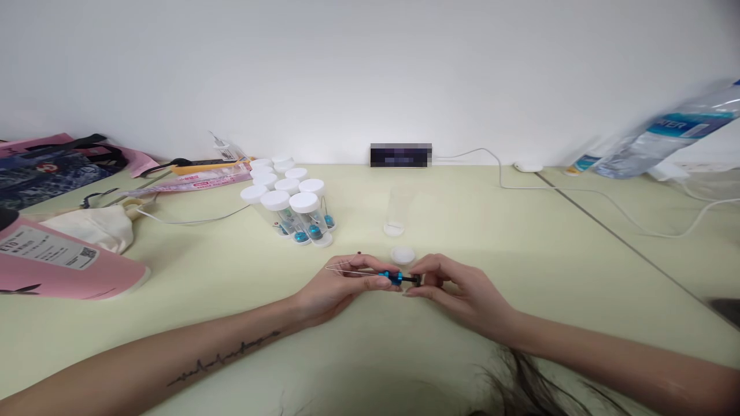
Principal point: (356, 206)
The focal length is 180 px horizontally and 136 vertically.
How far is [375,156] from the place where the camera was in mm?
460

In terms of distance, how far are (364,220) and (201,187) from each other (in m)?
0.43

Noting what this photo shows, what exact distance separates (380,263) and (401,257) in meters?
0.07

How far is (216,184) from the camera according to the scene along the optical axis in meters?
0.47

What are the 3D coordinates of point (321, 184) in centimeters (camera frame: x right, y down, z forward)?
(-4.7, -3.8, 24.2)

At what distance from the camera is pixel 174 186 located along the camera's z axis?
436mm

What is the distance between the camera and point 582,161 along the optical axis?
0.41m

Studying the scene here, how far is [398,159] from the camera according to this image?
459 millimetres

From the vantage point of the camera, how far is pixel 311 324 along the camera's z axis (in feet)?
0.66

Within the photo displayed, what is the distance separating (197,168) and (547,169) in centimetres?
93.4

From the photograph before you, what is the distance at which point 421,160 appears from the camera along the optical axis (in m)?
0.45

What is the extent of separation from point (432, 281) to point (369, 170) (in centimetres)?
33.3

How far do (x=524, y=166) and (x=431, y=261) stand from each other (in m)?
0.48

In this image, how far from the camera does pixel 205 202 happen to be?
0.42 m

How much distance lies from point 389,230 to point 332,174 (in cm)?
23.0

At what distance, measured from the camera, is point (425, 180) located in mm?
411

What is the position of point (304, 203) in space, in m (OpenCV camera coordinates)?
(-0.062, -0.004, 0.213)

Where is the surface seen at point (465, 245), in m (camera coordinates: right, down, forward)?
(0.185, 0.090, 0.314)
